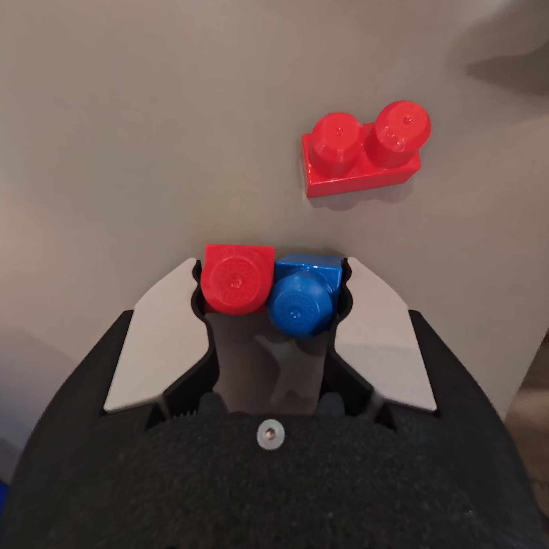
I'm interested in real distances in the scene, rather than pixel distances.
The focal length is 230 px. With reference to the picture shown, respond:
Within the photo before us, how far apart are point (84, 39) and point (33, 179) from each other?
108 millimetres

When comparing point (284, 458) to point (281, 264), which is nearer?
point (284, 458)

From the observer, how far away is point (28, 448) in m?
0.05

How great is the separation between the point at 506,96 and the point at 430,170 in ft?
0.21

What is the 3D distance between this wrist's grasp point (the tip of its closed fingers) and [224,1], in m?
0.18

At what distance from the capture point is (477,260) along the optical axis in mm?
142

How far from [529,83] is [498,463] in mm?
216

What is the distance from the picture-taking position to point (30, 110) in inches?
6.61

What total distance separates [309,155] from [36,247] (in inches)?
7.79

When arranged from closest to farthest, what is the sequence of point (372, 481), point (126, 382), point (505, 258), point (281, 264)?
point (372, 481)
point (126, 382)
point (281, 264)
point (505, 258)

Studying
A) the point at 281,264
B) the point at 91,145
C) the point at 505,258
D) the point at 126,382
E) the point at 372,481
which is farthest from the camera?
the point at 91,145

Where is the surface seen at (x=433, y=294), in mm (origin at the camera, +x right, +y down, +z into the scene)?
(99, 12, 143)

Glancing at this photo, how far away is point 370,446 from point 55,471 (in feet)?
0.21

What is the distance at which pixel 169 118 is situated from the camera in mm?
160

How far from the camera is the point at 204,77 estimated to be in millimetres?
160

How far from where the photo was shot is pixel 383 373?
0.215 ft

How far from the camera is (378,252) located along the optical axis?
147mm

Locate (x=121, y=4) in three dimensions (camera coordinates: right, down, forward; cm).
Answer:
(-11.0, -19.4, 16.6)

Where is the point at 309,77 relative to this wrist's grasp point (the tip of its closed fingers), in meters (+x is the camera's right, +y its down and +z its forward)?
(0.025, -0.123, 0.011)

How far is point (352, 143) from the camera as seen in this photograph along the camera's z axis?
112mm

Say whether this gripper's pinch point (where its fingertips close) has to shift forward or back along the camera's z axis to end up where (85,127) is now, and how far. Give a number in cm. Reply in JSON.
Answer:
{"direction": "forward", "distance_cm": 2.1}

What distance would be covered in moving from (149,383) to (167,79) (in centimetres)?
19.7

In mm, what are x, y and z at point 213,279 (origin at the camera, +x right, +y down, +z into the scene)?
(-23, 2, 85)

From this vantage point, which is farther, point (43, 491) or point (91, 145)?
point (91, 145)

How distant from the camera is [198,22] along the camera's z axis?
0.16m

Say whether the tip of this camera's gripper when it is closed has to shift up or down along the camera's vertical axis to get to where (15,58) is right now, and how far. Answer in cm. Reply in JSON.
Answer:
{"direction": "up", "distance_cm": 15.0}

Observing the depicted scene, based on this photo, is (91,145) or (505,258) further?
(91,145)
